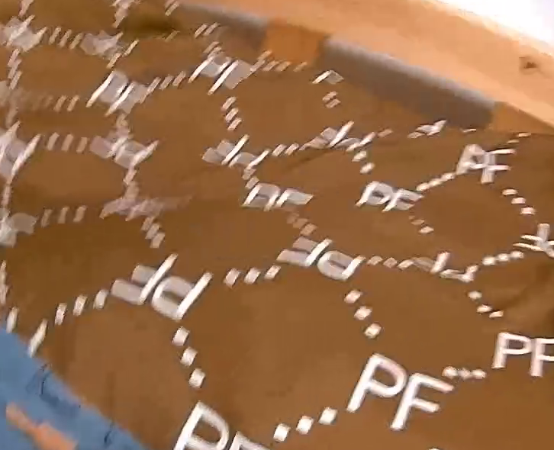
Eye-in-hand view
* **the spot at pixel (32, 320) depth value:** 8.5 inches
* **farther target (the spot at pixel (545, 273), the spot at pixel (238, 387)):** the spot at pixel (545, 273)
* **the spot at pixel (487, 114) vs the spot at pixel (516, 445) farther:** the spot at pixel (487, 114)
* **depth to the spot at pixel (476, 399):** 7.9 inches
